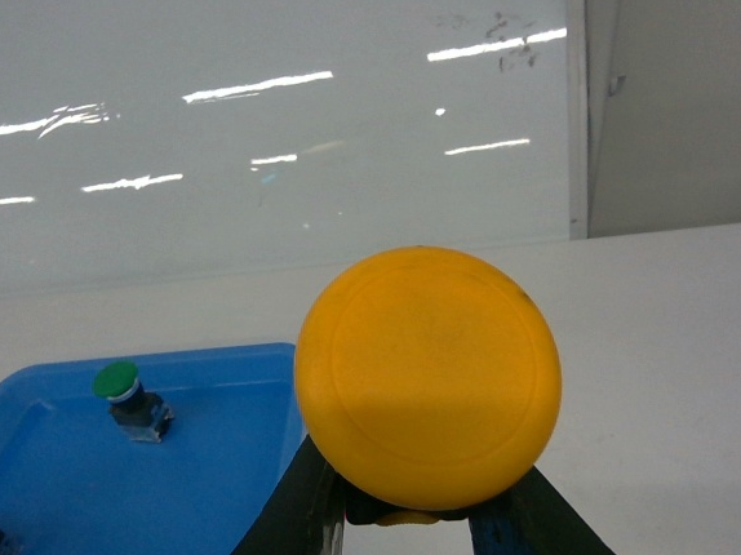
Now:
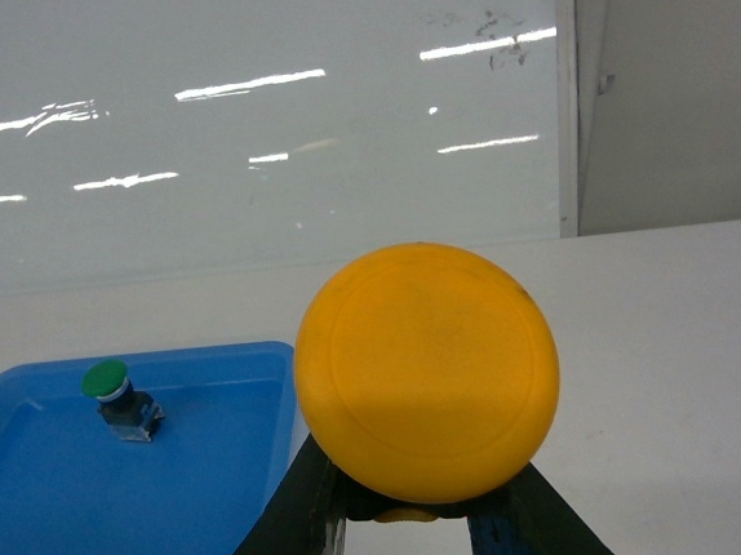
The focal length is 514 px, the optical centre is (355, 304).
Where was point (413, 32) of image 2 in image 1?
[422, 34]
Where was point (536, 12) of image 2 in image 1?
[546, 13]
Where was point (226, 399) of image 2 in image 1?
[235, 400]
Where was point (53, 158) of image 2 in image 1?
[64, 160]
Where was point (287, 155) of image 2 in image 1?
[295, 157]
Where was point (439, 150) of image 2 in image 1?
[447, 151]
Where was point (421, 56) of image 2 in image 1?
[429, 57]
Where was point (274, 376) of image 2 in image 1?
[282, 377]
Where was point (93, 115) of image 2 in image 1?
[104, 118]
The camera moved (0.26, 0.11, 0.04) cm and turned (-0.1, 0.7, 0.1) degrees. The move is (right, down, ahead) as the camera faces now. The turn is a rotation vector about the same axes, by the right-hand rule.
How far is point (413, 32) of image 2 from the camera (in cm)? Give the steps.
Same point in image 1: (422, 34)
Lens distortion: small
Without the rotation = (422, 34) rotated by (0.1, -0.7, -0.1) degrees = (415, 33)
Parallax in x = 415 - 413 = 2 px, too small to triangulate
Estimated depth: about 54.6 cm
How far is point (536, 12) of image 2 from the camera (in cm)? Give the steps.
Same point in image 1: (546, 13)
Lens distortion: small
Without the rotation = (546, 13) rotated by (0.1, -0.7, -0.1) degrees = (539, 13)
Parallax in x = 539 - 536 = 3 px, too small to triangulate
Estimated depth: about 53.0 cm
